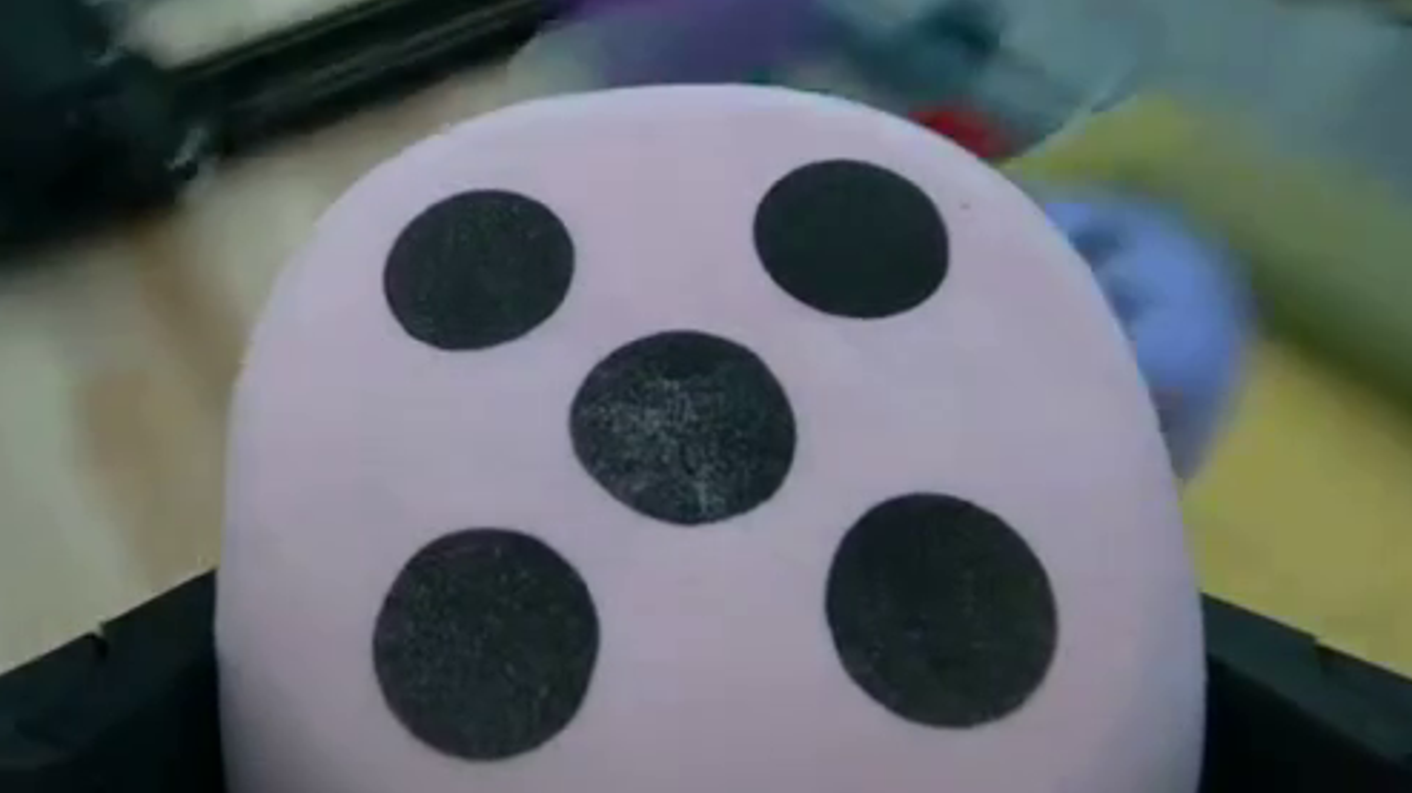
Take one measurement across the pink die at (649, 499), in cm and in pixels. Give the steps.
Physical size ≈ 7.1 cm
Edges: (230, 499), (1172, 499)
Size in pixels = 1172 - 230 = 942 px
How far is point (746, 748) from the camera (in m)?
0.060
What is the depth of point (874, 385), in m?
0.071
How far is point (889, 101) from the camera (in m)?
0.450
